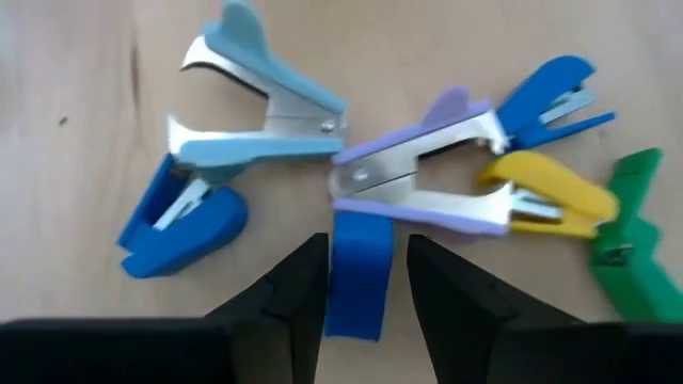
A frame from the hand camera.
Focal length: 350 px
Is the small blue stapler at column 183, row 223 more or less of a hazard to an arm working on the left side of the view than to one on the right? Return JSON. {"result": "more"}
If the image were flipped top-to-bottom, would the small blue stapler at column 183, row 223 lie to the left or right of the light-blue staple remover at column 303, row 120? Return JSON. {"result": "left"}
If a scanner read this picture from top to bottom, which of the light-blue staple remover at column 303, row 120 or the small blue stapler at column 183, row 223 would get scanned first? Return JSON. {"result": "the light-blue staple remover"}
